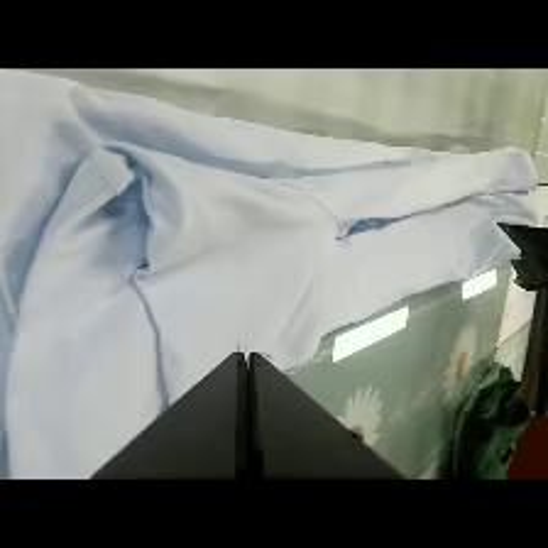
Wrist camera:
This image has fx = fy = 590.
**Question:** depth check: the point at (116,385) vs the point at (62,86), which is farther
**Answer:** Measured from the camera, the farther of the point at (116,385) and the point at (62,86) is the point at (116,385).

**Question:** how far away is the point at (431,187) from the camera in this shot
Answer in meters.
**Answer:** Seen from the camera, the point at (431,187) lies at a depth of 0.557m.

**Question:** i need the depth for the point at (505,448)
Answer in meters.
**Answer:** The point at (505,448) lies at roughly 0.836m from the camera.

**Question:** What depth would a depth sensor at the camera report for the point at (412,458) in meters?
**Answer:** Looking through the camera, the point at (412,458) is about 0.686m away.

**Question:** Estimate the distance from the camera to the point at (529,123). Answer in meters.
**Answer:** Relative to the camera, the point at (529,123) sits at a depth of 0.807m.

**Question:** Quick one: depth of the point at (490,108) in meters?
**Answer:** The estimated depth of the point at (490,108) from the camera is 0.663m.

